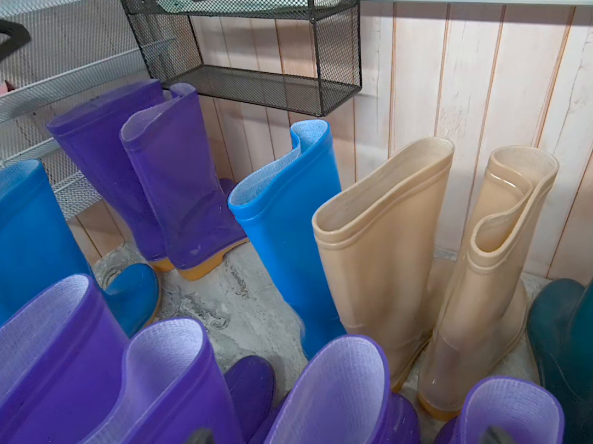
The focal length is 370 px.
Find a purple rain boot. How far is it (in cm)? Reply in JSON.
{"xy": [164, 133], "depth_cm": 48.7}
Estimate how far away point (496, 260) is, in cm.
25.1
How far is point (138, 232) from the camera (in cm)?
60.6
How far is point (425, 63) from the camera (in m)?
0.541
